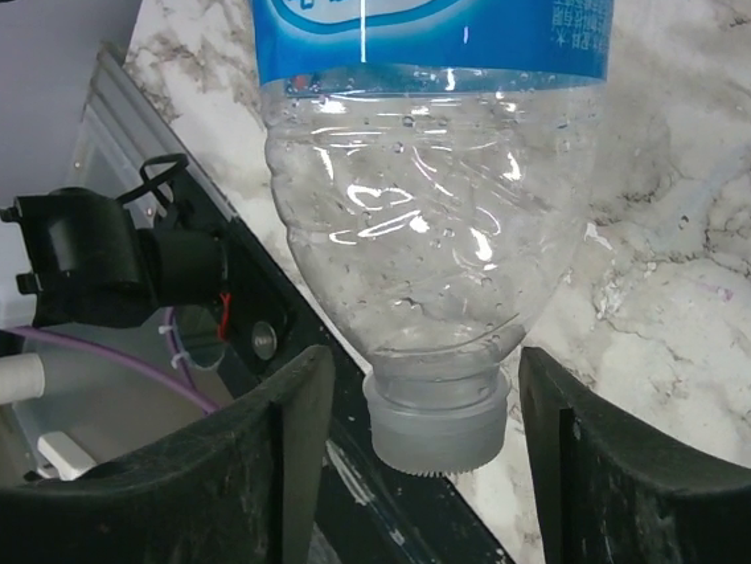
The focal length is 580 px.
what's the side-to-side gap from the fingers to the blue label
right by 5 mm
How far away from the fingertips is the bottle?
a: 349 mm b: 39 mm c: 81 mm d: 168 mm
c
